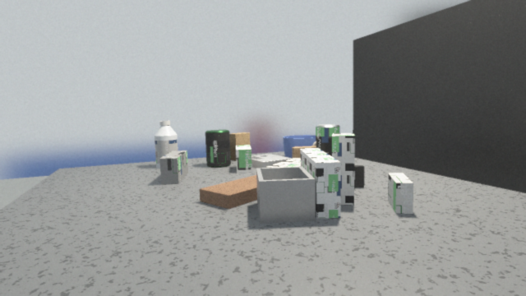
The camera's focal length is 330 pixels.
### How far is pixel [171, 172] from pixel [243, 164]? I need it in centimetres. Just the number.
20.1

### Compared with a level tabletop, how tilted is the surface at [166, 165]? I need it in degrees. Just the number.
90

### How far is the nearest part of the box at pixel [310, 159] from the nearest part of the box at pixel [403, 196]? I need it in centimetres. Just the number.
9.1

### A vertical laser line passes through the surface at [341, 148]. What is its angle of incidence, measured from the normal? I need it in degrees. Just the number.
90

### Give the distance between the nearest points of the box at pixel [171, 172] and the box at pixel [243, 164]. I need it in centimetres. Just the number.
13.5

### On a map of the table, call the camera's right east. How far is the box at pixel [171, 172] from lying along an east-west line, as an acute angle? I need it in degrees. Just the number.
86

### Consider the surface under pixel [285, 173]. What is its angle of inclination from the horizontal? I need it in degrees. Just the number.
90

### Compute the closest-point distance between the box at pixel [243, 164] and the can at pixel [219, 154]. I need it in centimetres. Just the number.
2.9

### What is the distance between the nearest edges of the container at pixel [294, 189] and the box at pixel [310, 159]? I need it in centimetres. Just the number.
0.4

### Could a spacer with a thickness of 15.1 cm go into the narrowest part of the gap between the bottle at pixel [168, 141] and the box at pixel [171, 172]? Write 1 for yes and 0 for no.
0

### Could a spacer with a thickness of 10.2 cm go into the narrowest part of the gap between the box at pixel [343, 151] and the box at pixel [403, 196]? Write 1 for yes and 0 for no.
0

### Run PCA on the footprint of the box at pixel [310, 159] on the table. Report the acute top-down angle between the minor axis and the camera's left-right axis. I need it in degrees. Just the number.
1

